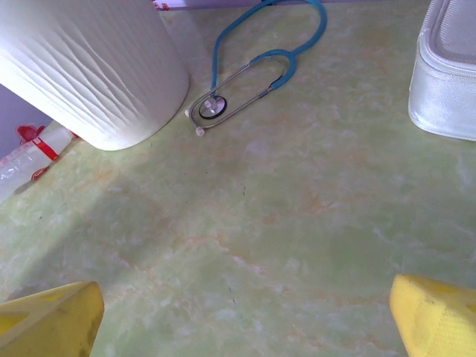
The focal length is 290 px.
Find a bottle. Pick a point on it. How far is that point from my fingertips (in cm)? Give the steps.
Where the fingertips would meet: at (245, 292), depth ≈ 9.3 cm
Bottle: at (22, 166), depth ≈ 49.7 cm
Forward = object depth - fingertip depth = 49.7 - 9.3 = 40.4 cm
Right of the fingertips ≈ -37.9 cm
Down from the fingertips ≈ -5.7 cm
Distance = sqrt(forward^2 + right^2 + down^2) = sqrt(40.4^2 + (-37.9)^2 + (-5.7)^2) = 55.7 cm
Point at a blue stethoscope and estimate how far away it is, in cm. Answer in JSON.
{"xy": [212, 104], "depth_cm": 43.8}
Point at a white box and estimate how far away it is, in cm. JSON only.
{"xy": [442, 103], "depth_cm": 27.2}
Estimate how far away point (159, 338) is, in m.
0.299
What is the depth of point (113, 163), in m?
0.467
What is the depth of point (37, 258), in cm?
41.8
